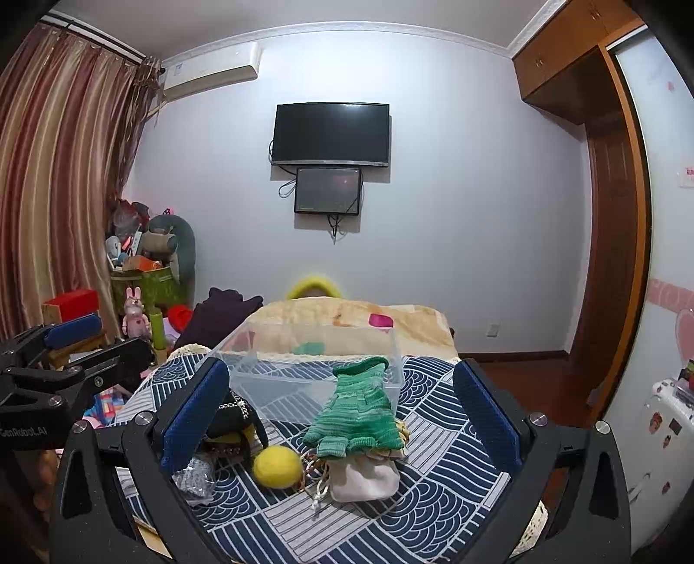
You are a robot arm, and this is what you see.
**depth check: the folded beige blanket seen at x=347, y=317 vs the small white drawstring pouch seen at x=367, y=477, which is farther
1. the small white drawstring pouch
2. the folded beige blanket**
2

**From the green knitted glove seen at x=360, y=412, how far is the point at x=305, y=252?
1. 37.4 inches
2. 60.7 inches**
2

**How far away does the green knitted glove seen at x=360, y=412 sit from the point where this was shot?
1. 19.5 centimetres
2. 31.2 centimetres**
1

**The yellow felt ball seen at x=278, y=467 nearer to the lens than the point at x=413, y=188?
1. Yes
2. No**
1

